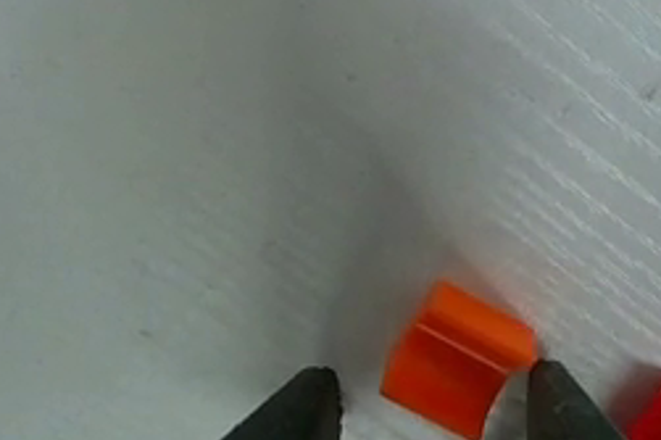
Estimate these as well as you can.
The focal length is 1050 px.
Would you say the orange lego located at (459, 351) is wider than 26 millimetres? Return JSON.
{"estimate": false}
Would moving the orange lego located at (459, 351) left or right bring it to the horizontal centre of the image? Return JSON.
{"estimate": "left"}
